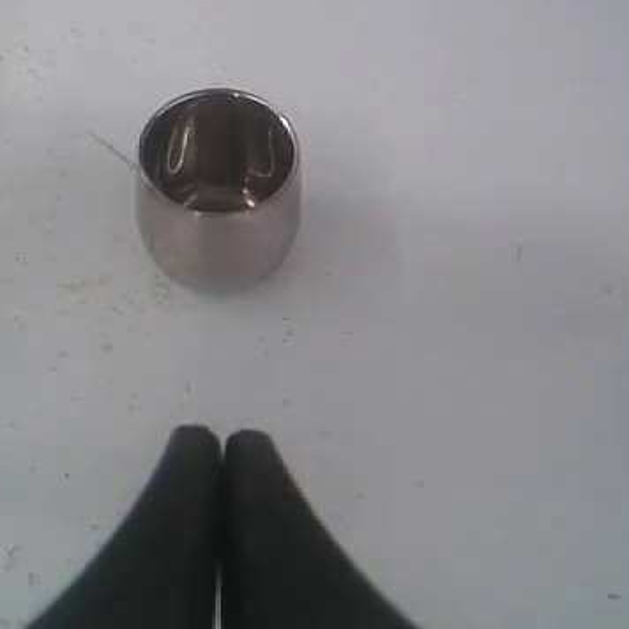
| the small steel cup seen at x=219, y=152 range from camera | 41 cm |
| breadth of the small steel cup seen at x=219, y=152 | 7 cm |
